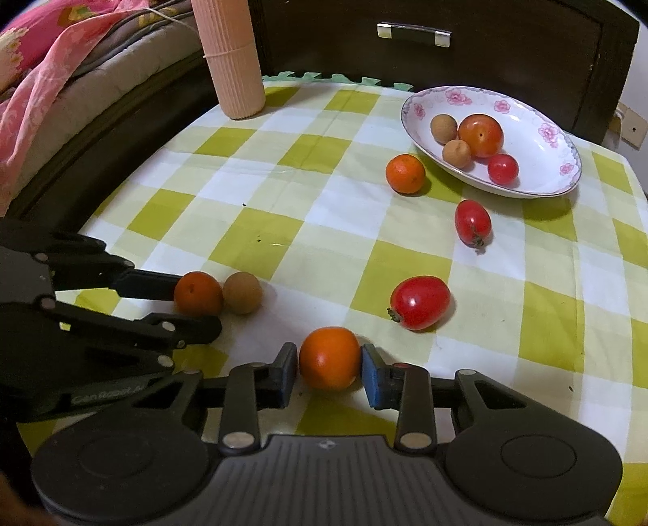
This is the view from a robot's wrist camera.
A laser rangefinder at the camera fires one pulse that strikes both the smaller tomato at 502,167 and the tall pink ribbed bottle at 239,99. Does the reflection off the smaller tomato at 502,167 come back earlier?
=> yes
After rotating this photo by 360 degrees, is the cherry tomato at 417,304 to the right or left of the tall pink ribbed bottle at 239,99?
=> right
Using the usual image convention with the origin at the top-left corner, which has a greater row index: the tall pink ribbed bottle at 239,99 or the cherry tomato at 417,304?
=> the cherry tomato
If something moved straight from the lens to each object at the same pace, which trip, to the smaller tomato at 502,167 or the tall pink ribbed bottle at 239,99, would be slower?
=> the tall pink ribbed bottle
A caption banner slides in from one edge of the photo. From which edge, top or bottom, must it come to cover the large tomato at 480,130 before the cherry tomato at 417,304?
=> top
